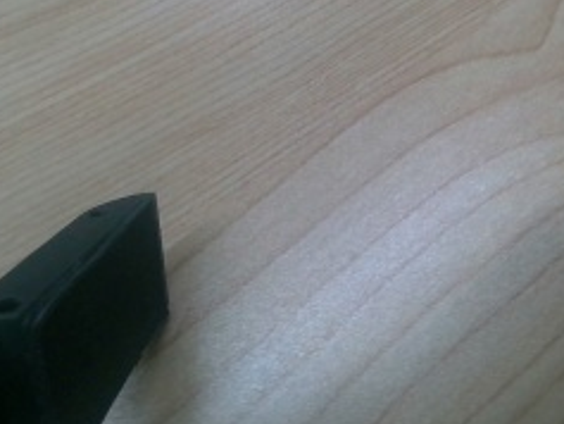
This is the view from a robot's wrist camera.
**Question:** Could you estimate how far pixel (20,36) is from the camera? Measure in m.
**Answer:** Approximately 0.134 metres.

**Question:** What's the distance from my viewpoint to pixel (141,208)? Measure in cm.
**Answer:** Pixel (141,208) sits about 8.2 centimetres away.

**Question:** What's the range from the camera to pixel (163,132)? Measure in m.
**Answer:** I'd estimate 0.119 metres.

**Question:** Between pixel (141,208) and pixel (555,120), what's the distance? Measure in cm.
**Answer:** Best guess: 9.1 centimetres.

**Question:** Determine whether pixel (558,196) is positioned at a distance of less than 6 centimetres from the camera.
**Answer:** nope

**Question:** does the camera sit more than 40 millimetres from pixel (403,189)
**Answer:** yep

